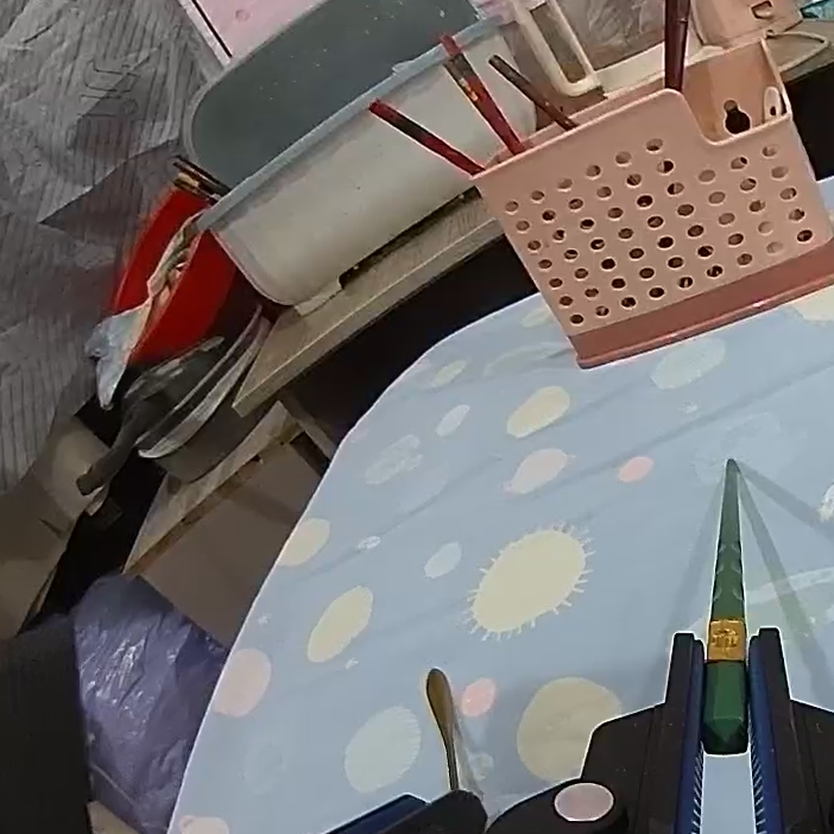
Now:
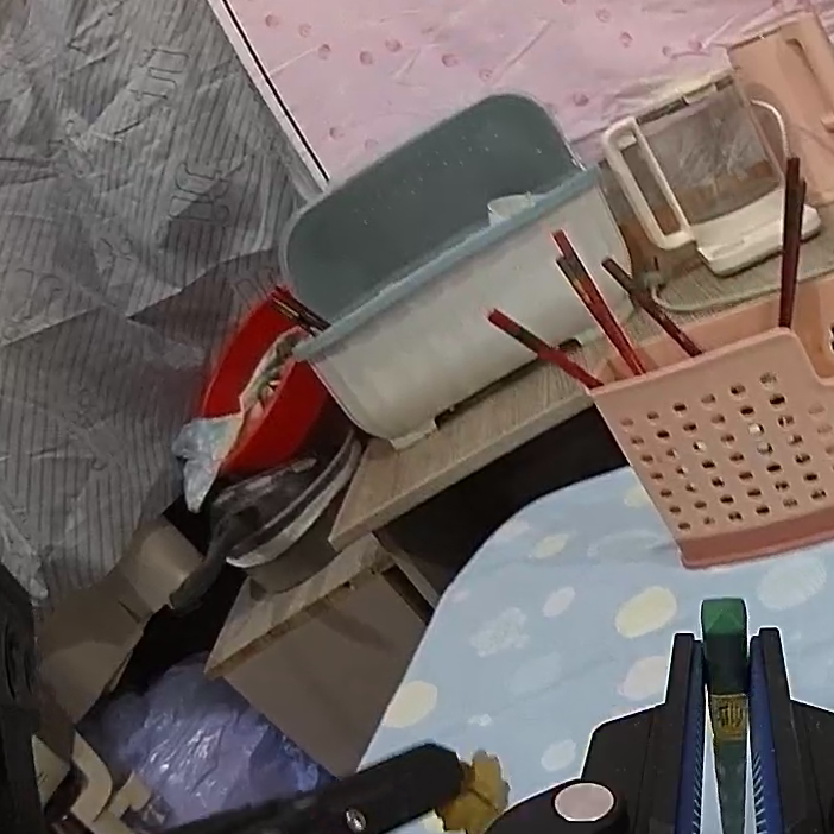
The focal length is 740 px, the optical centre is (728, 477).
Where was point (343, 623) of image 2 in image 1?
[255, 500]
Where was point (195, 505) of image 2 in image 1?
[107, 401]
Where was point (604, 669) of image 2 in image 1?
[493, 470]
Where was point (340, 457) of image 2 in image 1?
[248, 333]
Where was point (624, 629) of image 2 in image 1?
[516, 430]
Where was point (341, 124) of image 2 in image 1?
[247, 6]
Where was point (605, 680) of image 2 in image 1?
[494, 479]
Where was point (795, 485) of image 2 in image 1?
[689, 261]
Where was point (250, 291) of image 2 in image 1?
[158, 184]
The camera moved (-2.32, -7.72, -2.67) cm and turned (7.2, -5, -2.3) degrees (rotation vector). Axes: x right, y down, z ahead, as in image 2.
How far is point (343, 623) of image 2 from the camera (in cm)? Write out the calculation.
Match in image 1: (255, 500)
Lens distortion: too large to triangulate
Depth by eye ~ 81.6 cm
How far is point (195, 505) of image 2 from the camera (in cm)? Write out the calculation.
Match in image 1: (107, 401)
Lens distortion: too large to triangulate
Depth by eye ~ 80.9 cm
